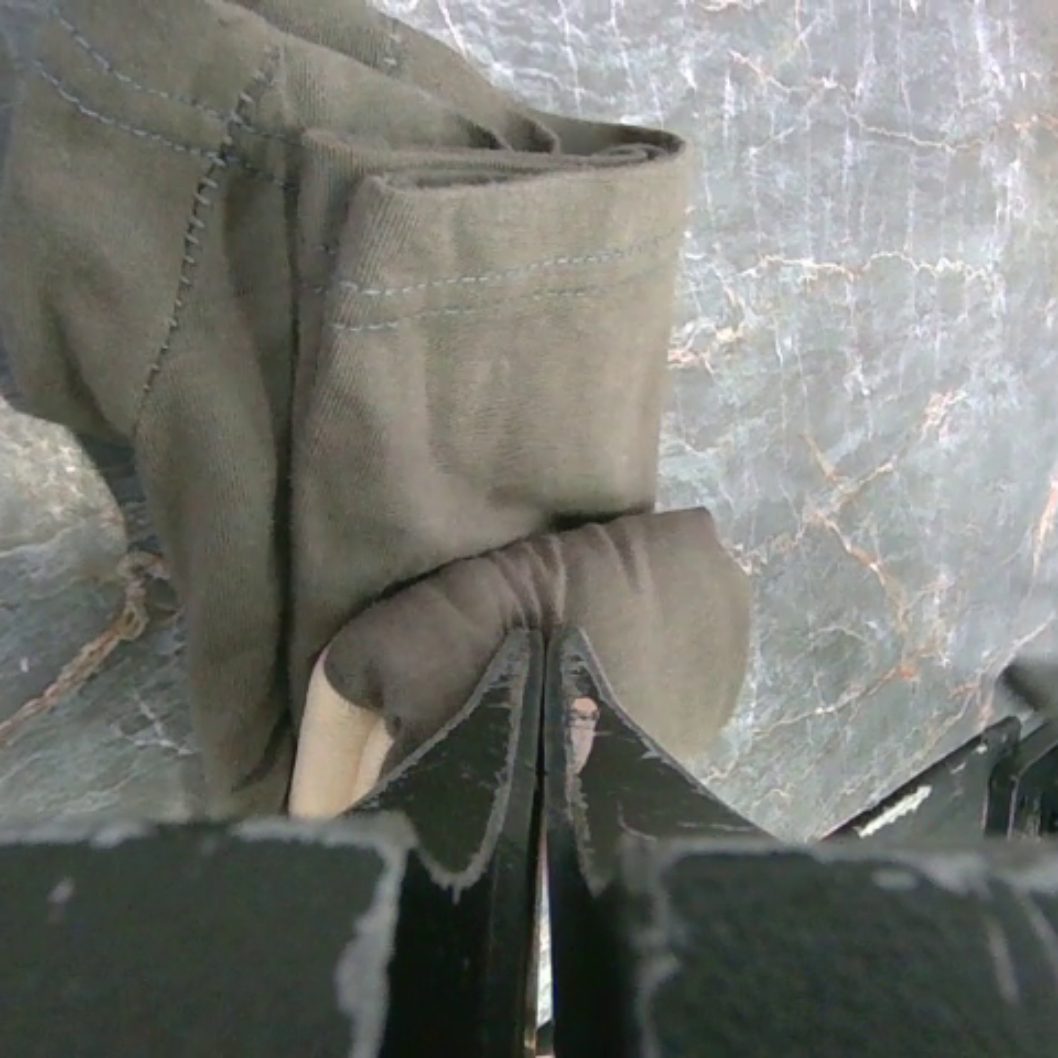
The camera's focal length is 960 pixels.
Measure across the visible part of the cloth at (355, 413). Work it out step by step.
Physical span: about 9.7 cm
Endpoints: (16, 376), (655, 447)
Span in pixels = sqrt((655 - 16)^2 + (447 - 376)^2) = 643 px
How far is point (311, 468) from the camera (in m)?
0.124
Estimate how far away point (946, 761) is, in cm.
32.9
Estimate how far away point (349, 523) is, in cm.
13.0
